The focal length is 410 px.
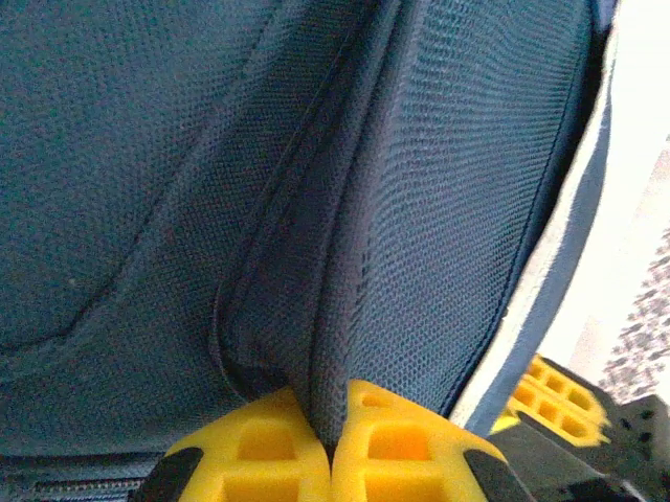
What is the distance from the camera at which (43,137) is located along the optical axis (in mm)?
75

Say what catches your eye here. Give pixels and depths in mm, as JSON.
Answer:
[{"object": "backpack", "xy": [157, 209], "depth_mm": 87}]

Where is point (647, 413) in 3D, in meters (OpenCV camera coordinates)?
(0.161, 0.080, 0.205)

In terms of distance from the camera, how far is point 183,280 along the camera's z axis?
9.6 cm

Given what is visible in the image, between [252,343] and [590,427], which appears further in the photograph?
[590,427]

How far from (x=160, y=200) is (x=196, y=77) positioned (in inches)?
1.03

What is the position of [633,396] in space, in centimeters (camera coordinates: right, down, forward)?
(47.5, 22.1, 63.3)

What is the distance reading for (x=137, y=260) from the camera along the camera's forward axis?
0.089m

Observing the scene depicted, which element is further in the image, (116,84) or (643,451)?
(643,451)

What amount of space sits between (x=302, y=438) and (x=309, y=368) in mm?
11

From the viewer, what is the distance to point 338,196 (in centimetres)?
7.6

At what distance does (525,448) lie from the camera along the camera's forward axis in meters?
0.182

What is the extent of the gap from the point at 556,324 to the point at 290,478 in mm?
573

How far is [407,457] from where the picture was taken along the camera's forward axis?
0.073m

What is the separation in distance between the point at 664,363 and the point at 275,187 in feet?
2.516

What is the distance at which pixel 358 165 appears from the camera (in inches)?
2.98

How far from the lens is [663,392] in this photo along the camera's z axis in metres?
0.613
